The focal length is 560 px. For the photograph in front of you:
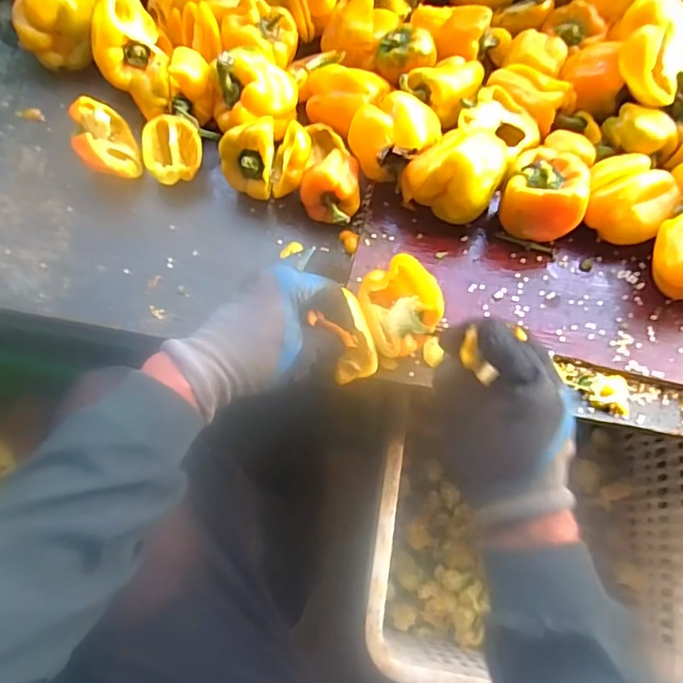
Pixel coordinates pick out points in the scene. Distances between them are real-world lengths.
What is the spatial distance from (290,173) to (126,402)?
11.76 inches

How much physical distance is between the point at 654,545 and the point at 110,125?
2.582 ft

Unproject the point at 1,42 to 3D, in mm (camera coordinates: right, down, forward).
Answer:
(-409, -359, 671)

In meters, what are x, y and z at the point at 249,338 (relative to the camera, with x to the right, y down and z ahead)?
(-0.063, -0.002, 0.380)

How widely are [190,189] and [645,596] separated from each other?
0.699 meters

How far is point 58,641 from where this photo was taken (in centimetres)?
29.5

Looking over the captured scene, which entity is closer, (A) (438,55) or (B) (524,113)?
(B) (524,113)

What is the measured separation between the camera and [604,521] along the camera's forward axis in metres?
0.751

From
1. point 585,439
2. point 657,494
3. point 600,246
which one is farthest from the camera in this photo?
point 585,439

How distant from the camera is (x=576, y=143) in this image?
0.545m

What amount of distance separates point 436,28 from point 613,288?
0.337 metres

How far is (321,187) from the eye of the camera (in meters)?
0.527

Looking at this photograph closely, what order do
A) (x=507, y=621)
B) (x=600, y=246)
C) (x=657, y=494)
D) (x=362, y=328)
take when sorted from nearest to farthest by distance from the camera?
(x=507, y=621) < (x=362, y=328) < (x=600, y=246) < (x=657, y=494)

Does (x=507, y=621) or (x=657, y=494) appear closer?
(x=507, y=621)

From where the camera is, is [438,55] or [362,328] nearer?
[362,328]

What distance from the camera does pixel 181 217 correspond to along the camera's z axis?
564 millimetres

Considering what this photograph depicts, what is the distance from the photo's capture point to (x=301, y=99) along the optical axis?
59.4cm

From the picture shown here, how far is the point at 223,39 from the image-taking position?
23.79 inches

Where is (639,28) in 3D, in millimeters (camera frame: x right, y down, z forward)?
(270, -283, 506)

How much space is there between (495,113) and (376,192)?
0.450 ft

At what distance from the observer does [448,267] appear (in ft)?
1.753

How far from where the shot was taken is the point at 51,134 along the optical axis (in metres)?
0.596

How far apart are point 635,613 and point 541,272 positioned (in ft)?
1.450
